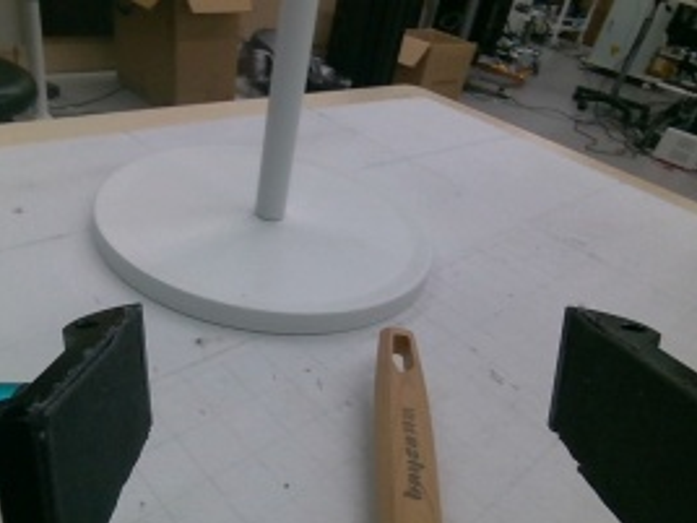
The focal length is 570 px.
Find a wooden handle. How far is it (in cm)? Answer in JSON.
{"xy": [409, 500], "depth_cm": 19.1}
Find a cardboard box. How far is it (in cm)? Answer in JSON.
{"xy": [175, 40], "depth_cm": 207.6}
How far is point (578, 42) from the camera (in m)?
4.21
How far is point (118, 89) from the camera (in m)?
2.43
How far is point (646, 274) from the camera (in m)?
0.40
